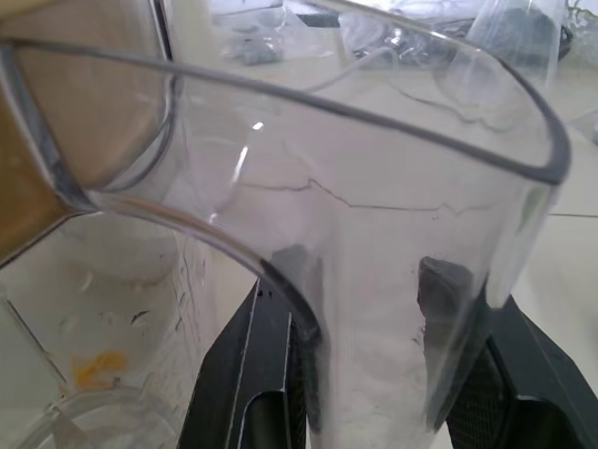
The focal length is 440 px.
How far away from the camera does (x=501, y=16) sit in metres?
0.42

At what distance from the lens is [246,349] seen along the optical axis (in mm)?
64

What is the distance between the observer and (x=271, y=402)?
0.197ft

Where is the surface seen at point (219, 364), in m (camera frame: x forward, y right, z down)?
(0.062, -0.011, 0.020)

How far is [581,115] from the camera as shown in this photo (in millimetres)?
406

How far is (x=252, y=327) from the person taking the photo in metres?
0.07

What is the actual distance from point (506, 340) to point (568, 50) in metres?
0.56

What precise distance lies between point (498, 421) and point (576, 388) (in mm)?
14

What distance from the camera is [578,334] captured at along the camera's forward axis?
0.23 metres

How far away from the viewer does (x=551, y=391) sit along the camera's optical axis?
0.198 feet

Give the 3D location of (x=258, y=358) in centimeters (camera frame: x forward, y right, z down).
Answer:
(6.3, -0.6, 1.9)

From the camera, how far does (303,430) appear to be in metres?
0.07

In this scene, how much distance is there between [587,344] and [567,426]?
0.21 m

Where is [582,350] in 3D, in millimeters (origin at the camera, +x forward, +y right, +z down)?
(223, 145, 64)

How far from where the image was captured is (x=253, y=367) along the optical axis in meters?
0.06

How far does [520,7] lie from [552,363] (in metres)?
0.45
